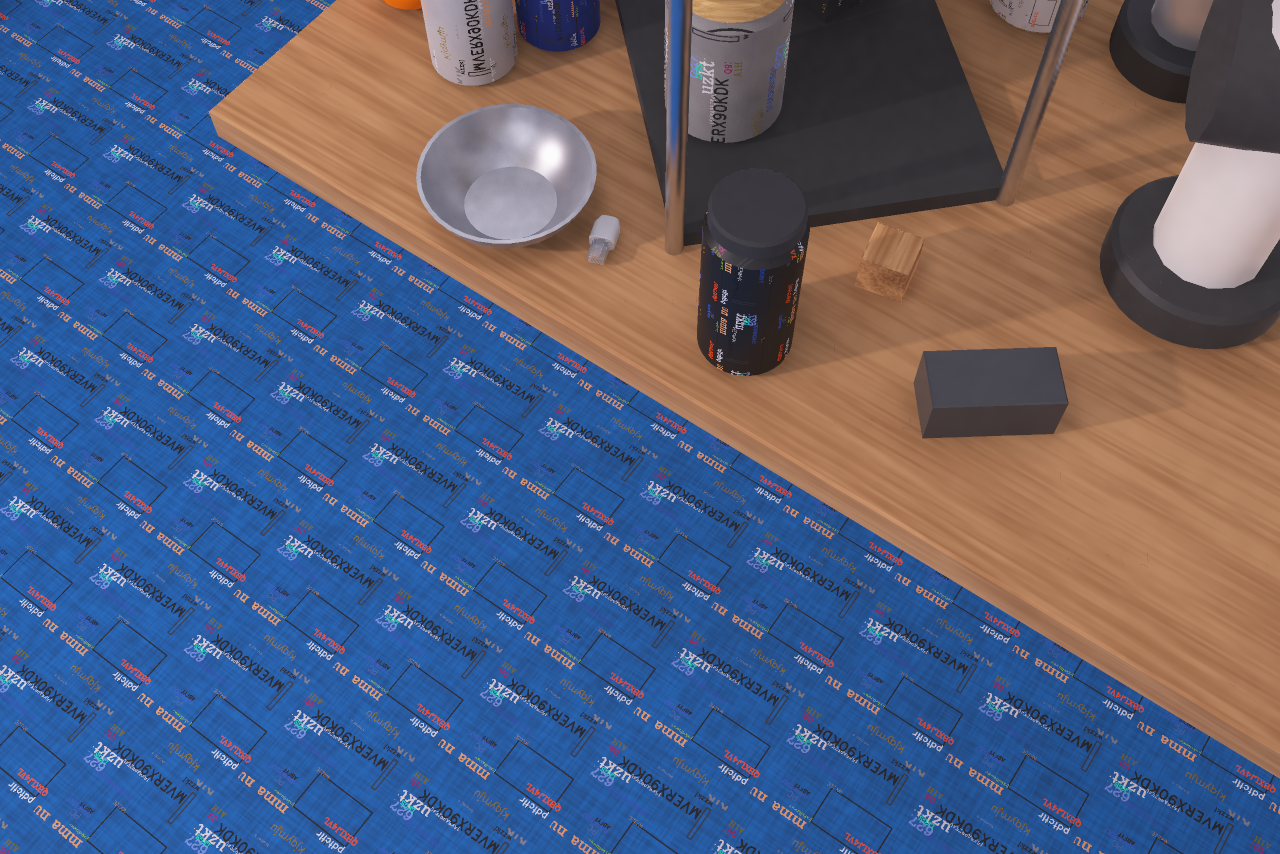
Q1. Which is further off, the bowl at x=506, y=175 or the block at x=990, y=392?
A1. Of the two, the bowl at x=506, y=175 and the block at x=990, y=392, the farther is the bowl.

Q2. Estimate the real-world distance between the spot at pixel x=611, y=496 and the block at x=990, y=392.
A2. The real-world distance between the spot at pixel x=611, y=496 and the block at x=990, y=392 is approximately 994mm.

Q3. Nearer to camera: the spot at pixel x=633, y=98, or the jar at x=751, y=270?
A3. The spot at pixel x=633, y=98 and the jar at x=751, y=270 differ in depth, and the closer of them is the jar at x=751, y=270.

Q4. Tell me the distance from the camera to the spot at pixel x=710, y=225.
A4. From where the picture was taken, the spot at pixel x=710, y=225 is about 801mm away.

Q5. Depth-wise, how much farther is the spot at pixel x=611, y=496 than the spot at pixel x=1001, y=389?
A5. The depth of the spot at pixel x=611, y=496 minus the depth of the spot at pixel x=1001, y=389 comes out to 955mm.

